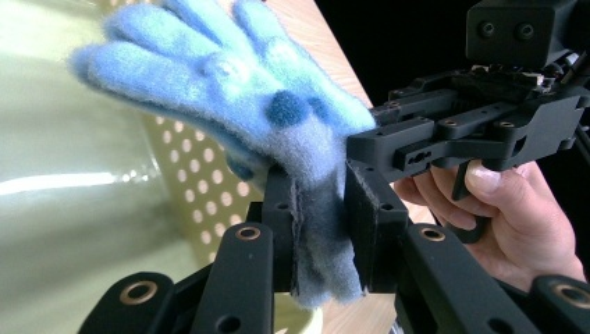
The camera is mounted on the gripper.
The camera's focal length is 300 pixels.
Is the camera more than 20 cm away from the surface at 206,125? (Y/N)
N
Find out if the surface at 198,77 is farther than 6 cm from the camera
(Y/N)
Y
Which one is less deep in the scene, the surface at 408,280 or the glove at 244,91?
surface at 408,280
What's the depth to the surface at 311,80 (centimeters)? Digits only.
9.8
Can you tell how far the surface at 561,103 is from the camera (centimeters)? Digits only.
13.5
Estimate, in the real 3D scene, the distance from the glove at 244,91 to the surface at 408,280. (in centimeters) Digits only.
6.4
Determine whether the surface at 450,74 is located at a distance greater than 9 cm from the camera. (Y/N)
Y
